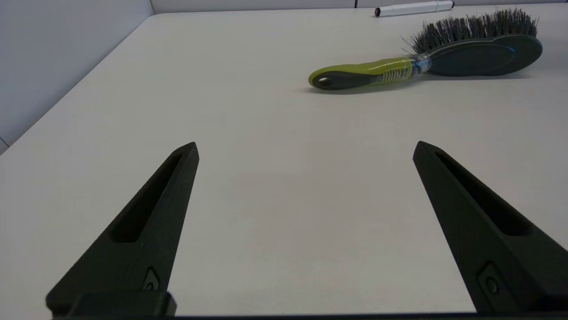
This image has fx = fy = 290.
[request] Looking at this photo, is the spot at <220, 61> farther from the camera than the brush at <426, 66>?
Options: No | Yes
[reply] Yes
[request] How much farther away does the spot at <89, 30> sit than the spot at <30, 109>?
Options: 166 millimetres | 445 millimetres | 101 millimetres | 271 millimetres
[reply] 101 millimetres
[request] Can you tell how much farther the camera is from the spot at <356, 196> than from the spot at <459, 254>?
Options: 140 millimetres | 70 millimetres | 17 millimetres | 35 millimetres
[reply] 140 millimetres
